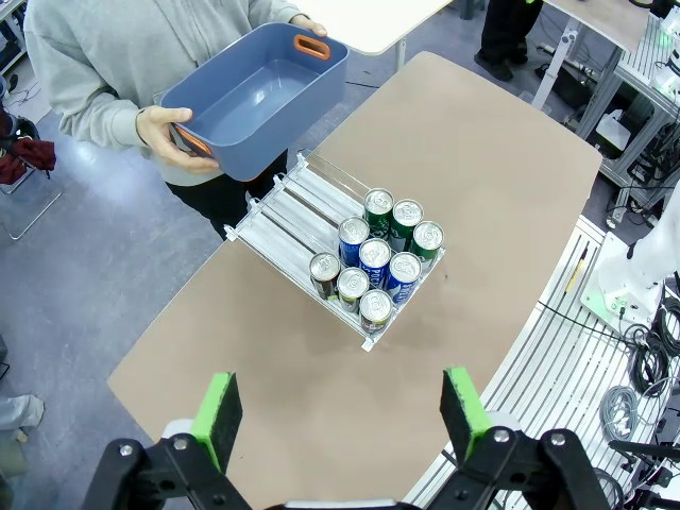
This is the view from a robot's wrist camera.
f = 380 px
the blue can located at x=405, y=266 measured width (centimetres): 4.7
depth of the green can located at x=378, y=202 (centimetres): 64.2
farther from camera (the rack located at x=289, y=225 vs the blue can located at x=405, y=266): rack
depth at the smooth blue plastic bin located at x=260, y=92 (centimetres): 64.6
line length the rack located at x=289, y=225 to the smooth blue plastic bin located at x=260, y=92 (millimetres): 276
